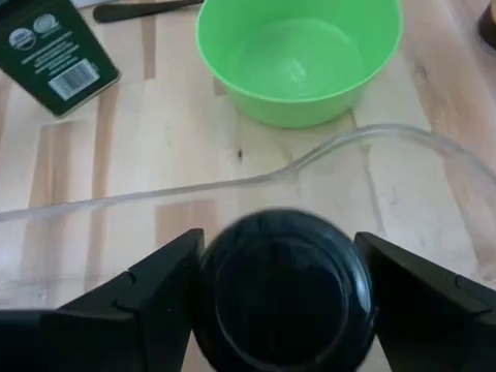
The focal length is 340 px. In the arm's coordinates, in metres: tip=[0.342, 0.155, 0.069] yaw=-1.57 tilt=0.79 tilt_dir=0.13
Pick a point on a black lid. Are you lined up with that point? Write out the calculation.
Black lid: pixel (284, 309)
Going straight down, the gripper lands at: (282, 244)
Gap right in the picture ~ 0.001 m
Gap up in the picture ~ -0.021 m
Picture right, in the arm's axes = (cos(yaw), sin(yaw)) = (cos(-1.57), sin(-1.57)) = (0.001, -1.000)
Picture up, in the arm's axes = (-sin(yaw), cos(yaw)) = (1.000, 0.001)
Move = gap right * picture right + gap up * picture up = 0.001 * (0.001, -1.000) + (-0.021) * (1.000, 0.001) = (-0.021, -0.001) m
New position = tip + move = (0.342, 0.155) + (-0.021, -0.001) = (0.321, 0.154) m
Distance to move = sqrt((-0.021)**2 + (-0.001)**2) = 0.021 m
Lined up (within 0.02 m)? 0.021 >= 0.02, so no
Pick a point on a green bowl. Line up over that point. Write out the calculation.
Green bowl: pixel (293, 52)
Going straight down, the gripper lands at: (282, 244)
Gap right in the picture ~ 0.011 m
Gap up in the picture ~ 0.161 m
Picture right, in the arm's axes = (cos(yaw), sin(yaw)) = (cos(-1.57), sin(-1.57)) = (0.001, -1.000)
Picture up, in the arm's axes = (-sin(yaw), cos(yaw)) = (1.000, 0.001)
Move = gap right * picture right + gap up * picture up = 0.011 * (0.001, -1.000) + 0.161 * (1.000, 0.001) = (0.161, -0.011) m
New position = tip + move = (0.342, 0.155) + (0.161, -0.011) = (0.503, 0.144) m
Distance to move = sqrt(0.161**2 + (-0.011)**2) = 0.161 m
Lined up already (within 0.02 m)? 0.161 >= 0.02, so no
